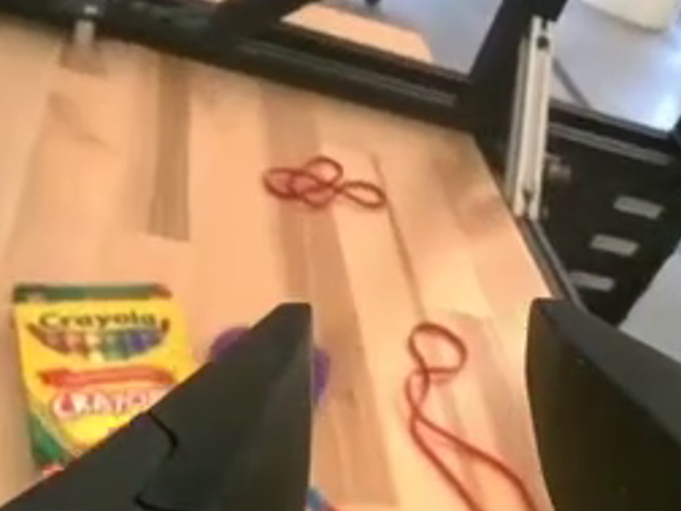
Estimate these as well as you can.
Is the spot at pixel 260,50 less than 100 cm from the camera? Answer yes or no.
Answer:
Yes.
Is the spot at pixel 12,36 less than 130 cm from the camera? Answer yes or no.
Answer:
Yes.
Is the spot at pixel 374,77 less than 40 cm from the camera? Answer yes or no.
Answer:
No.
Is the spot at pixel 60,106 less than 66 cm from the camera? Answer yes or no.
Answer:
Yes.
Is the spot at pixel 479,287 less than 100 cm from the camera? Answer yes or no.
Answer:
Yes.
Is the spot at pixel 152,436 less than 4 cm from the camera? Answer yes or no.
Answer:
No.
